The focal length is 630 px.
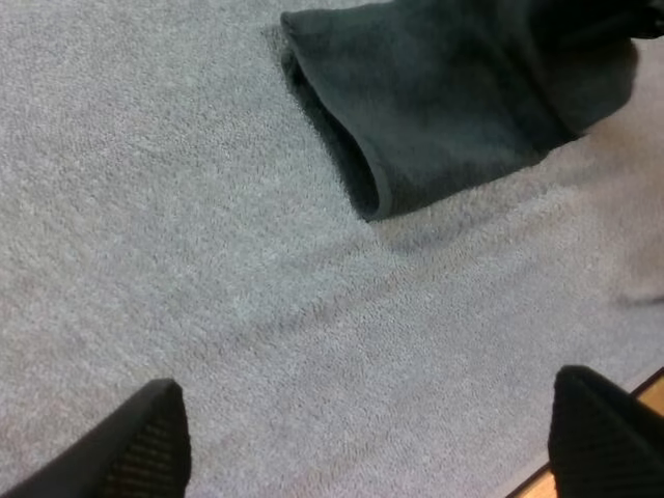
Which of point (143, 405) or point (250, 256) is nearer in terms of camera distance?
point (143, 405)

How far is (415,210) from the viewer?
398mm

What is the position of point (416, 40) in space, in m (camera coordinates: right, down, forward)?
(0.048, -0.149, 0.432)

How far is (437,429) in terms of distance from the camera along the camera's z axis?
35.8 cm

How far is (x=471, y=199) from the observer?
0.426 meters

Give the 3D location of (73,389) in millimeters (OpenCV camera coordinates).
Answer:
(-122, 58, 286)

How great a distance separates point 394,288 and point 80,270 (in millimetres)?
172

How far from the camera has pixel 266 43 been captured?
0.396 metres

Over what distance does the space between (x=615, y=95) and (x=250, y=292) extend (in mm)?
336

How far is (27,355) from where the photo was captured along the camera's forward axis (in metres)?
0.283

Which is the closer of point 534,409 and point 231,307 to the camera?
point 231,307

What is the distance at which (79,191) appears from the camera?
12.46 inches

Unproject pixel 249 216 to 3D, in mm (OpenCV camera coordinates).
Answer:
(-54, -24, 351)

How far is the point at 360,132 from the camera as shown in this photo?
39.0cm

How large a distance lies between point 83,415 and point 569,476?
244 mm

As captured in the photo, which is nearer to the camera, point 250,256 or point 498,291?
point 250,256

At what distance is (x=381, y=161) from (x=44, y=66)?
0.622 feet

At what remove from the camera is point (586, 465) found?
0.293 feet

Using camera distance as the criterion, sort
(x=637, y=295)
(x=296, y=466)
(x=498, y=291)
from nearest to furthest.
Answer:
(x=296, y=466) < (x=498, y=291) < (x=637, y=295)

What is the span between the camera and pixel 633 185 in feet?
1.655

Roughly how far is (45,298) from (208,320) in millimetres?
75

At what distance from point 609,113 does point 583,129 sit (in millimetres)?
32

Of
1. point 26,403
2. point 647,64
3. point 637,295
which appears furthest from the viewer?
point 647,64
